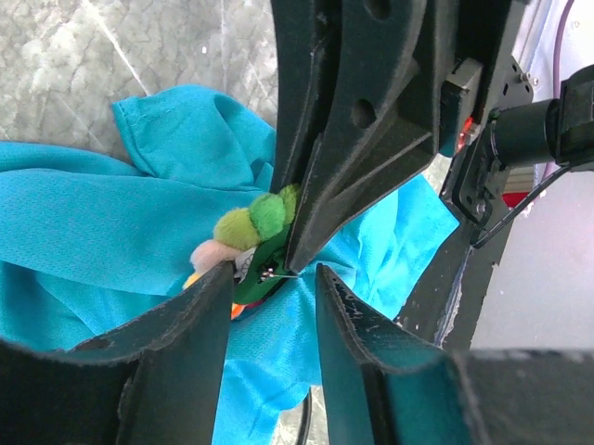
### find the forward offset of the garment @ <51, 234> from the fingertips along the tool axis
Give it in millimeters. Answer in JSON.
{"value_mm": 21}

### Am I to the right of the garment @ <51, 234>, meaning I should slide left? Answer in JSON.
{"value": true}

